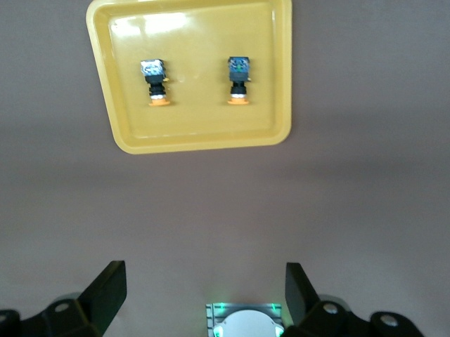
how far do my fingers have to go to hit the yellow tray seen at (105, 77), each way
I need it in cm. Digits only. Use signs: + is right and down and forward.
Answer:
-19.8, -18.4, 33.6
